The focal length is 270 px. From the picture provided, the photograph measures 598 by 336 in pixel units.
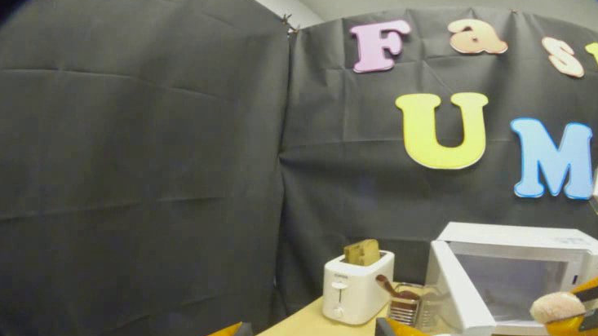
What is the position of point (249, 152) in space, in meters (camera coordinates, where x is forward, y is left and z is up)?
(0.936, 0.180, 0.066)

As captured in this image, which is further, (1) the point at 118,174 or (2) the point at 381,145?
(2) the point at 381,145

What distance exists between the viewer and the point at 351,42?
3.682 ft

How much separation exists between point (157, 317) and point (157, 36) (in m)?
0.97

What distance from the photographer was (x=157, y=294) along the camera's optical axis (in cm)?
56.4

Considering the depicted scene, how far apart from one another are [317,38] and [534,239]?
4.367ft

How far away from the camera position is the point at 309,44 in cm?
122.7

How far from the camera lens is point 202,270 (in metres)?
0.70

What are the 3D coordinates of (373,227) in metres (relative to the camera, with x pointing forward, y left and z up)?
(0.925, -0.280, -0.247)

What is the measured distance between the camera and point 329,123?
1.07 metres

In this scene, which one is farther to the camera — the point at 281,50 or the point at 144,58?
the point at 281,50

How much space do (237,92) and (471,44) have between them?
39.16 inches

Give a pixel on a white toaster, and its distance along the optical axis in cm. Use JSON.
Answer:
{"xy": [357, 287], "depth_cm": 52.5}

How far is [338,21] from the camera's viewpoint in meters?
1.19

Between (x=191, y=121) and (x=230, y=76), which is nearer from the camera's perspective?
(x=191, y=121)

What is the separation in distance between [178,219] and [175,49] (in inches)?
24.45

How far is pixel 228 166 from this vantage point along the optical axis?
33.71 inches

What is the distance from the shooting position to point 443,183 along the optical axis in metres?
0.82
